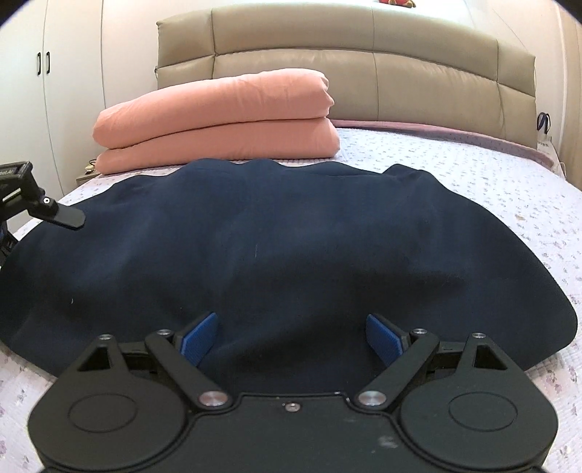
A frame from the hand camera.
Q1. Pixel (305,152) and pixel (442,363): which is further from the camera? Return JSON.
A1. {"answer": "pixel (305,152)"}

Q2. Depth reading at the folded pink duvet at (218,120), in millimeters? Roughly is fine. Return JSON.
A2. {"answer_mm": 548}

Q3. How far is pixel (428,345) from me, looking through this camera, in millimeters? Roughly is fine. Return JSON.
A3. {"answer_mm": 81}

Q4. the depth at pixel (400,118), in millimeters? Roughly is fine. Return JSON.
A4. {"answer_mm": 979}

